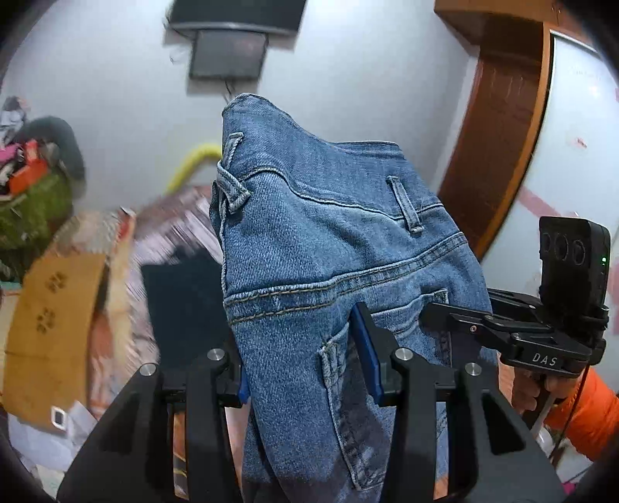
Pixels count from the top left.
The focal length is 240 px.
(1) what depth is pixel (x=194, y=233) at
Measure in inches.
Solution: ~23.4 inches
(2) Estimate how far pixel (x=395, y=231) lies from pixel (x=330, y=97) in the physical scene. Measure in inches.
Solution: ~59.1 inches
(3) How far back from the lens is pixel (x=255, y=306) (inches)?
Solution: ~3.6 inches
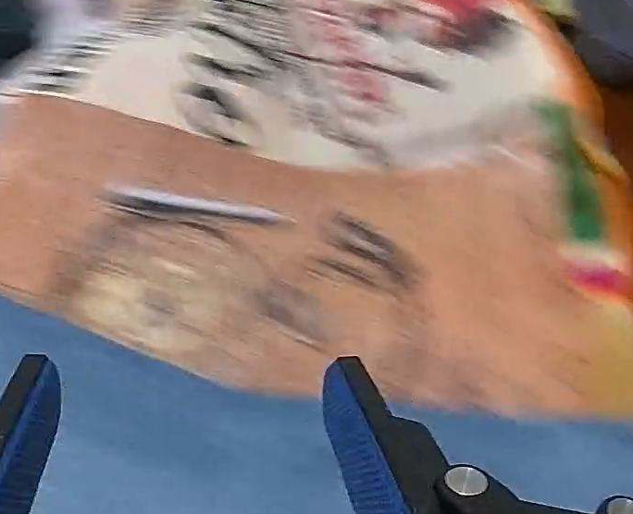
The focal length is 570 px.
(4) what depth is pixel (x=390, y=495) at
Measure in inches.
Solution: ~3.3 inches
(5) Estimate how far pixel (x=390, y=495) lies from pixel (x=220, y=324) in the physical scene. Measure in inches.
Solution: ~10.5 inches
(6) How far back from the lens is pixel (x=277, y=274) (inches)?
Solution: ~14.5 inches
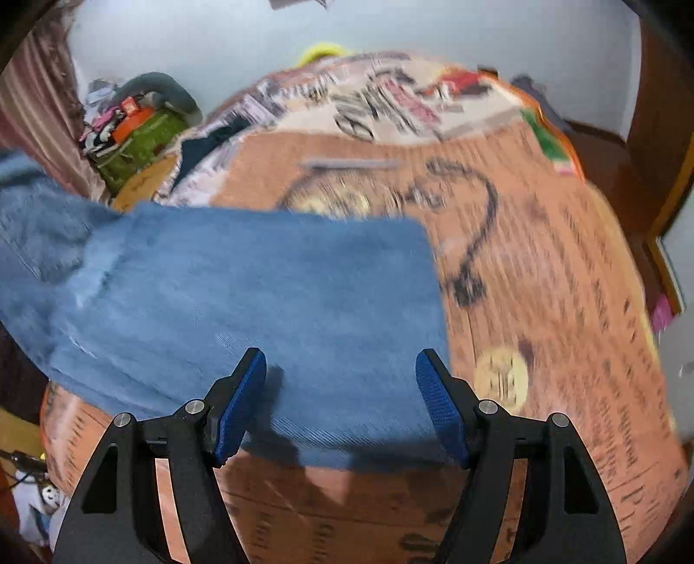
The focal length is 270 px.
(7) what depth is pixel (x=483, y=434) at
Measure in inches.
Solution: ~2.4 inches
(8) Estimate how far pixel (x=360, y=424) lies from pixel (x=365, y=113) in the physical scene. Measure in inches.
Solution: ~16.5 inches
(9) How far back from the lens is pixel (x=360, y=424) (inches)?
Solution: ~4.4 inches
